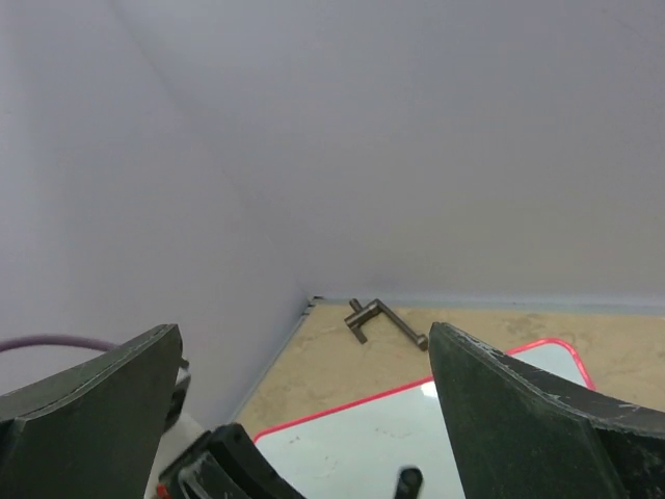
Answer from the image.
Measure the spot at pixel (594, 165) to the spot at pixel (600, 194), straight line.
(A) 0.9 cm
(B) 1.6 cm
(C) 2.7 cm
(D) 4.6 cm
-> (D)
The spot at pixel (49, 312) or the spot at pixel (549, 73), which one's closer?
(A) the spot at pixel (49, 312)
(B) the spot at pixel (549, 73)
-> (B)
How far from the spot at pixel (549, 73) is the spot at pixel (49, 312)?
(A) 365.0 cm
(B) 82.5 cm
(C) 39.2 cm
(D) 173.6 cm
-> (B)
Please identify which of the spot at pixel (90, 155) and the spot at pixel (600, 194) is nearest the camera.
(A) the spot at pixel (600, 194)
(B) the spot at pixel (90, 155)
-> (A)
